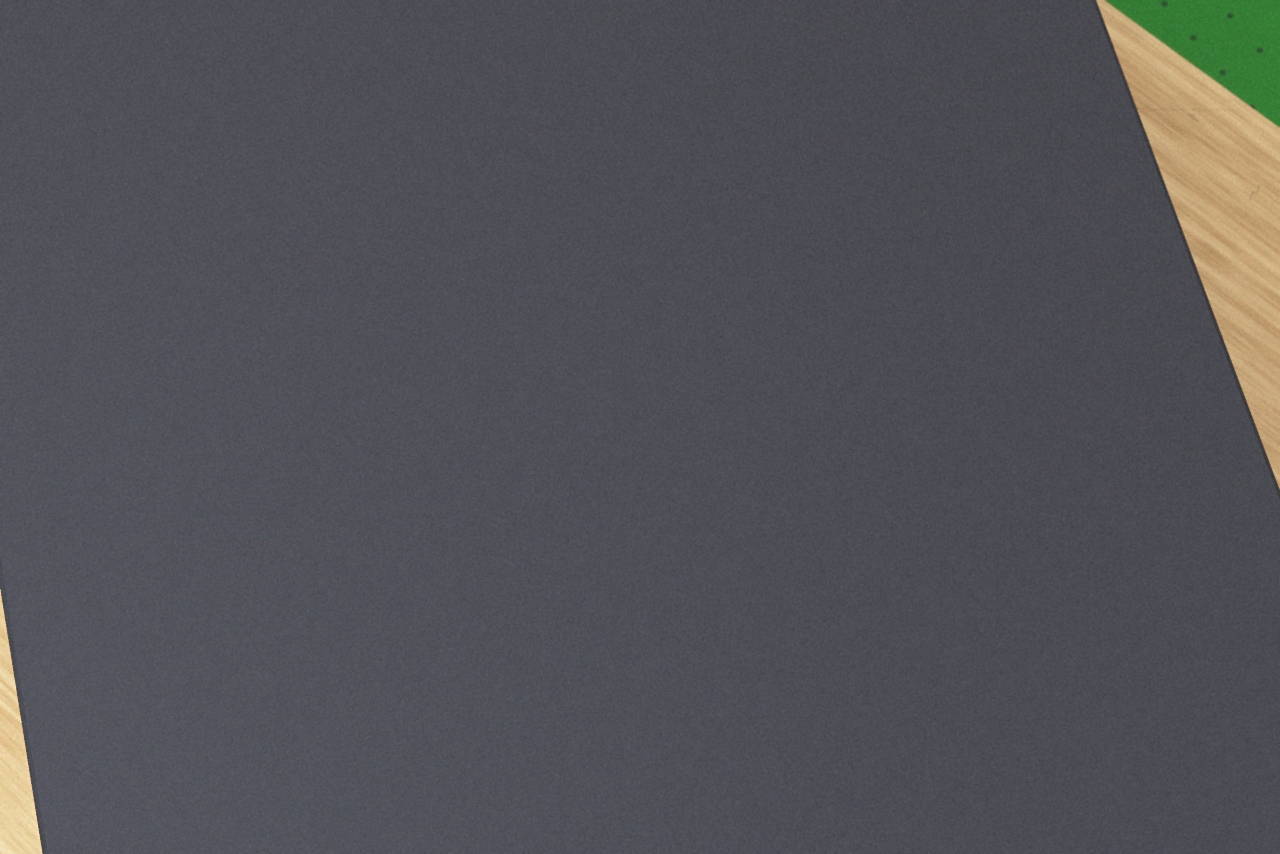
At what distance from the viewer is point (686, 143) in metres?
0.312

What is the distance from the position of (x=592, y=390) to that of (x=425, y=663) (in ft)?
0.137

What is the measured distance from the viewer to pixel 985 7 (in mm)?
320

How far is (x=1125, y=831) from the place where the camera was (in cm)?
27.8

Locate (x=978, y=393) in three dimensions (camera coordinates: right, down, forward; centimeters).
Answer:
(4.4, -0.4, 29.9)

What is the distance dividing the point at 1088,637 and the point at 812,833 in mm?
43

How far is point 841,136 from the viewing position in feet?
1.025

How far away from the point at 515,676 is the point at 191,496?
48 millimetres

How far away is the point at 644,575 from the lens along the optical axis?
290 millimetres

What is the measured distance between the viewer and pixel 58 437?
0.970 ft

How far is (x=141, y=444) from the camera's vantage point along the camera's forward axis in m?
0.295

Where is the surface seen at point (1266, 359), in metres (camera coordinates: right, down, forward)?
(0.101, -0.011, 0.373)

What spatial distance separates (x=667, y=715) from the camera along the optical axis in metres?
0.283

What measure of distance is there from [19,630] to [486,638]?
0.058m

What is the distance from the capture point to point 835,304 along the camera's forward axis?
303 millimetres

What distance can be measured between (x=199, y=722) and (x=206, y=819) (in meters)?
0.012

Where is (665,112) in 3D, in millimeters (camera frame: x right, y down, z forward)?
(3, -43, 313)

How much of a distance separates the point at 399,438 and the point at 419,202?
0.034m
